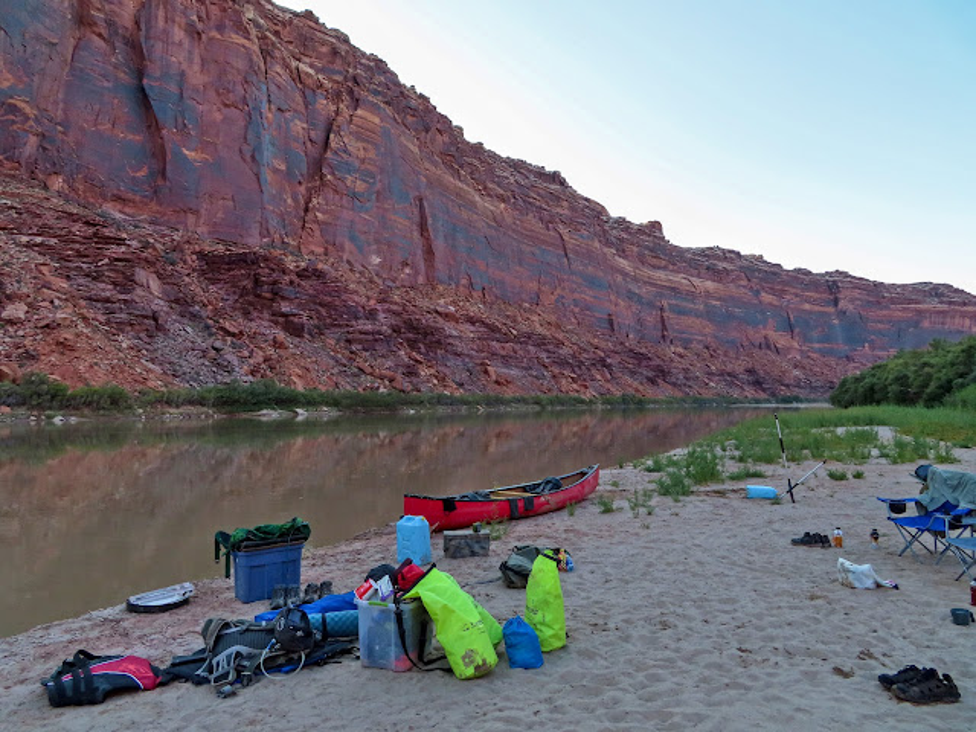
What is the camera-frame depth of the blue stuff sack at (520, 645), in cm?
409.8
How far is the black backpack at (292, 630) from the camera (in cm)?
429.7
